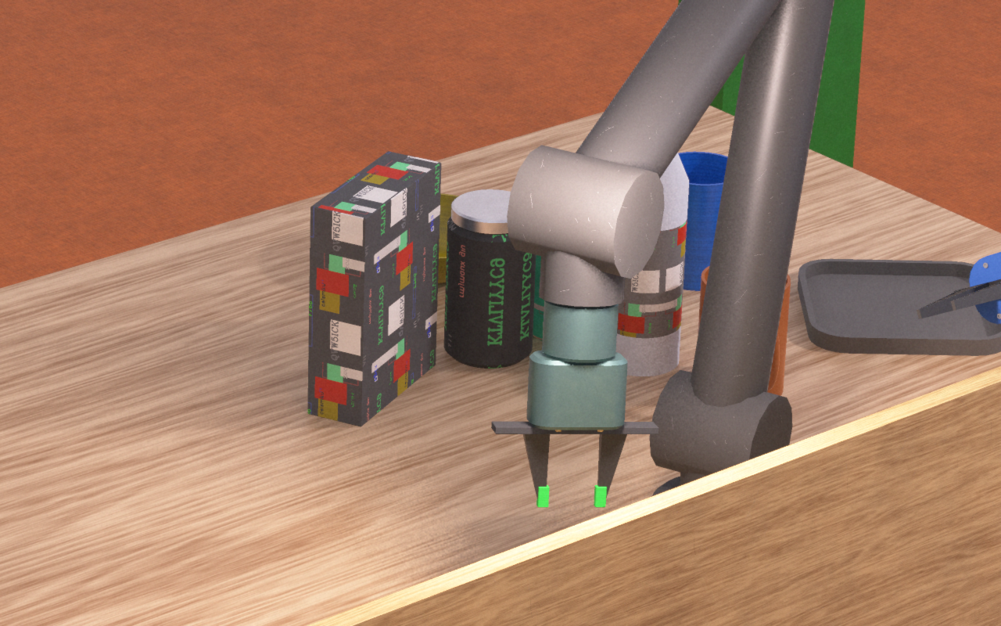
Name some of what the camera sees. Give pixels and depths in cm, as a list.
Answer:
- tray (888, 306): 396.1 cm

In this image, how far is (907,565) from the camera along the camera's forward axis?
3335 mm

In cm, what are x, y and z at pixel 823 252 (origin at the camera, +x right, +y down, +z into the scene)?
(33.0, -6.2, 408.4)

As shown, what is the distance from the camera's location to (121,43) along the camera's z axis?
6.36 meters

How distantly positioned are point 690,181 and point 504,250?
0.34 m

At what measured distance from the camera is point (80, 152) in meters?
5.95

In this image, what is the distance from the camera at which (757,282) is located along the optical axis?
341.0 centimetres

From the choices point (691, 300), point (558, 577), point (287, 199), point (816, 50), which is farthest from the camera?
point (287, 199)

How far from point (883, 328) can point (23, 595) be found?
0.97 metres

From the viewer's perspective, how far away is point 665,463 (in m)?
3.47

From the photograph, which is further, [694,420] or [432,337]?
[432,337]

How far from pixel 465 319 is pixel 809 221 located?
1.708 feet

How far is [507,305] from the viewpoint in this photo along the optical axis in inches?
148.72

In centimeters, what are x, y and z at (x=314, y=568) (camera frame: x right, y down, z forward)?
(-15.9, 21.9, 343.4)

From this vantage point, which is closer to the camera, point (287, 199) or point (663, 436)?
point (663, 436)

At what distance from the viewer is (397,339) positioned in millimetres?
3717

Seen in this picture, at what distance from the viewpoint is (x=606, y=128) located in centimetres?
318.5

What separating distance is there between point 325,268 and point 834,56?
6.089ft
